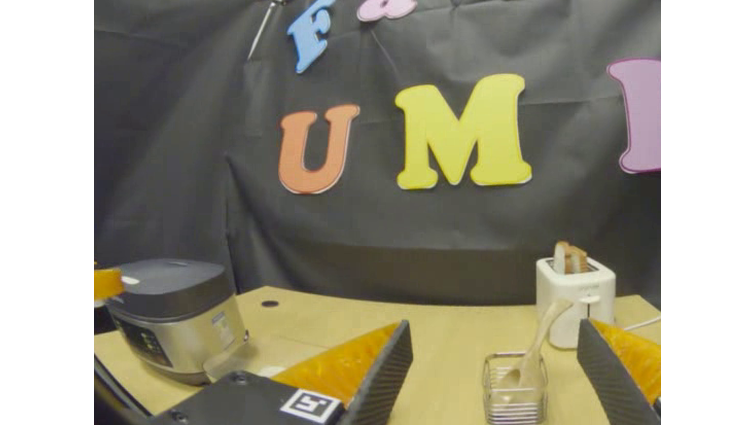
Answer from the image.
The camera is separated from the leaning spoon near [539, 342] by 0.340 meters.
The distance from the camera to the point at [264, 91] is 1.272 meters.
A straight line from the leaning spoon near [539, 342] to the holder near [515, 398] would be 0.088 meters long.
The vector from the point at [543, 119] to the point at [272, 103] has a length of 1.000 meters.
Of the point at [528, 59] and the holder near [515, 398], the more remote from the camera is the point at [528, 59].
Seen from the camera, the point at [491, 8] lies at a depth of 0.776 meters.
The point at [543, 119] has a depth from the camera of 0.695 meters.
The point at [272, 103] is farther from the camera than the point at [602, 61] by 0.627 meters.
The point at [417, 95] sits 0.886 meters from the camera.
